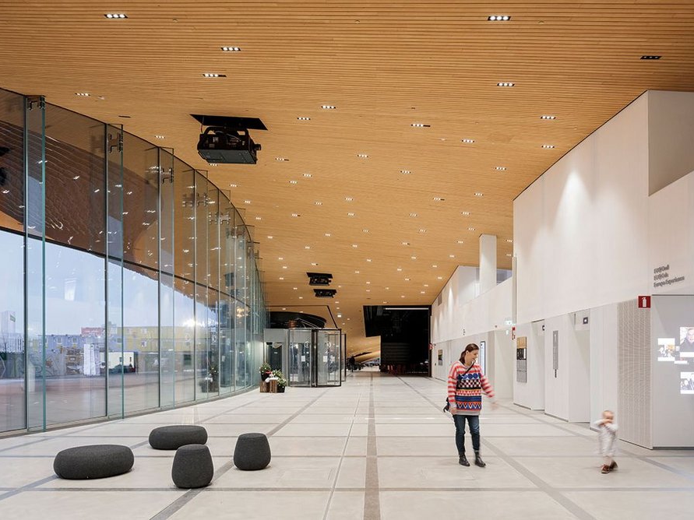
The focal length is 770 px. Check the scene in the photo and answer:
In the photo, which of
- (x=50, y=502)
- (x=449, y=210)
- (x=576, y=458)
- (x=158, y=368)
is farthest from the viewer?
(x=449, y=210)

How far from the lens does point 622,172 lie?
1304cm

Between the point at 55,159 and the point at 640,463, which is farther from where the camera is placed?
the point at 55,159

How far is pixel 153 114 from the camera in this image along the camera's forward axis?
49.8ft

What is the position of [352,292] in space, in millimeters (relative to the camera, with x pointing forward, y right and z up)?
(51249, 363, -2146)

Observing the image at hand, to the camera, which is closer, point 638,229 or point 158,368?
point 638,229

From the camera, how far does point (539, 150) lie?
1607 cm

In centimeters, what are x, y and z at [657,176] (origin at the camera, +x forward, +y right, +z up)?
(1190, 480, 129)

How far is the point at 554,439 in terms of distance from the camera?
12.6 m

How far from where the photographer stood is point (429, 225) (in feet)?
85.8

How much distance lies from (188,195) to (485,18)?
44.1 feet

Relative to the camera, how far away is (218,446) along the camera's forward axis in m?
11.5

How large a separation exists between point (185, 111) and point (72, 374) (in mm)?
5416

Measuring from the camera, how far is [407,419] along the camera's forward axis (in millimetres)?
16524

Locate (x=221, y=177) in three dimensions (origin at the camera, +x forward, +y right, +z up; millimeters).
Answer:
(21958, -3564, 2336)

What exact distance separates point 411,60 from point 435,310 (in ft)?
145

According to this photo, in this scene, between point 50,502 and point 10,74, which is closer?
point 50,502

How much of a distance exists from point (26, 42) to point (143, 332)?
842 centimetres

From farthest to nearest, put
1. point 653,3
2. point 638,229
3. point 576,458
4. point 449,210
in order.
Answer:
1. point 449,210
2. point 638,229
3. point 576,458
4. point 653,3

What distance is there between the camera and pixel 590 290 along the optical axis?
48.0 ft

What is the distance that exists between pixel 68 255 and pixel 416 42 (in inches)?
327

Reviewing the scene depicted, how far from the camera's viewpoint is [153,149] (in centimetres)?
1851

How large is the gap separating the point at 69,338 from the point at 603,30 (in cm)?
1078
